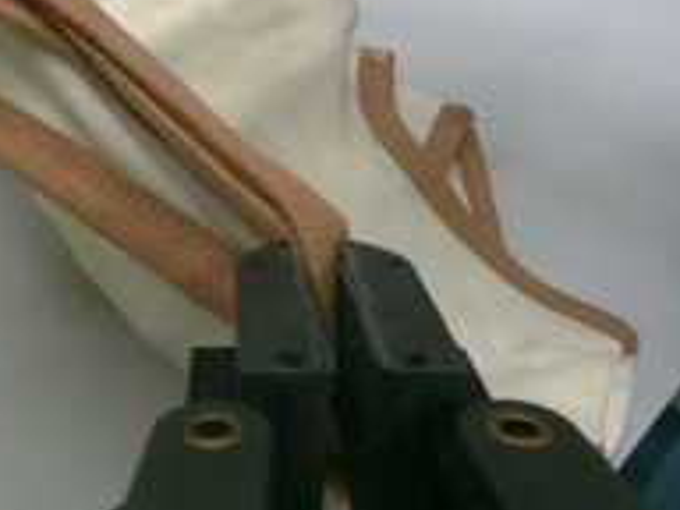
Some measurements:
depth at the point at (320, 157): 26.4 cm
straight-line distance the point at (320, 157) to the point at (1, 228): 10.8 cm
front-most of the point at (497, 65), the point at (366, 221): the point at (366, 221)
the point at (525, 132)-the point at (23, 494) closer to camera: the point at (23, 494)
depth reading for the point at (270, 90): 27.3 cm
